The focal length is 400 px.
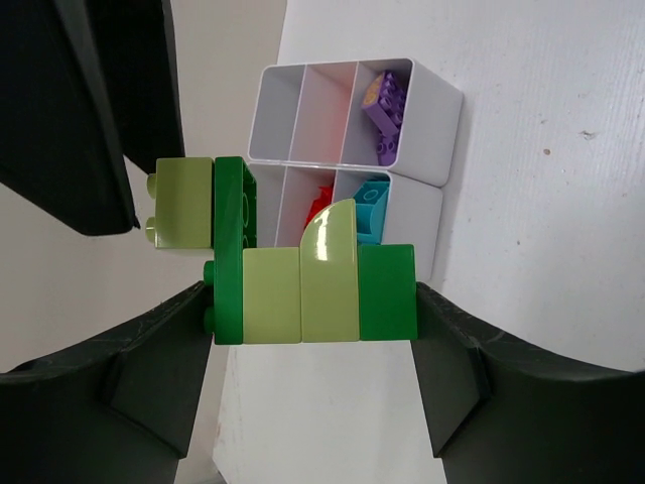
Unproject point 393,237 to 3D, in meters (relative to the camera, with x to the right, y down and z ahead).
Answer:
(0.056, -0.008, 0.327)

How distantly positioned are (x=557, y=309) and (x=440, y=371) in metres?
0.212

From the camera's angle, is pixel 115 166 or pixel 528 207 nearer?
pixel 115 166

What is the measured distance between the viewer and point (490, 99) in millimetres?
335

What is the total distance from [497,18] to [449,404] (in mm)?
358

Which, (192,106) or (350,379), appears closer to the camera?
(350,379)

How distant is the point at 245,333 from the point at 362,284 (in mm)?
41

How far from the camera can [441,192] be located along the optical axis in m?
0.365

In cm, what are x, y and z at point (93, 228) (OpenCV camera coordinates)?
(-5.7, -0.5, 9.5)

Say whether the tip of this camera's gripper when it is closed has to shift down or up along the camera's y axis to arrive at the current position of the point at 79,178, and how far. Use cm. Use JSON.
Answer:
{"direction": "up", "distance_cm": 3.2}

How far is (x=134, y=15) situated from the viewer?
0.145 metres

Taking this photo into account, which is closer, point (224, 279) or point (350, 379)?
point (224, 279)

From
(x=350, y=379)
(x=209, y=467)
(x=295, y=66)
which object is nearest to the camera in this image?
(x=295, y=66)

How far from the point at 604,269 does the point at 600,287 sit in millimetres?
12

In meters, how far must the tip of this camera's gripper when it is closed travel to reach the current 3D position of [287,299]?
0.023

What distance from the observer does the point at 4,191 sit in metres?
0.478

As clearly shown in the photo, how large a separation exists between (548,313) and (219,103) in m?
0.547

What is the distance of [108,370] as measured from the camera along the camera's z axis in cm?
7.7

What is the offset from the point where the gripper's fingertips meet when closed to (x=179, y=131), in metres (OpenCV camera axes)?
(-0.054, -0.064, 0.012)

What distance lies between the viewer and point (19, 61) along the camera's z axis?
8.0 centimetres

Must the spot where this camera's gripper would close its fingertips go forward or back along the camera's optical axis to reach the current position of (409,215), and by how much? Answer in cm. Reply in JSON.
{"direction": "forward", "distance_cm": 18.6}

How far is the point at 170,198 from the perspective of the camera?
132 mm

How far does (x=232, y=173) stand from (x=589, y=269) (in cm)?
24.7

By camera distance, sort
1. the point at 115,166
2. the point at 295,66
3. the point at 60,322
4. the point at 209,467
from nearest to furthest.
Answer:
the point at 115,166
the point at 295,66
the point at 60,322
the point at 209,467

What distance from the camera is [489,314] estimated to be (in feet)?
1.030

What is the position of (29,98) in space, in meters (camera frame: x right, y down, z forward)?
(-0.063, -0.032, 0.083)

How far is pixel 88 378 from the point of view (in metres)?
0.070
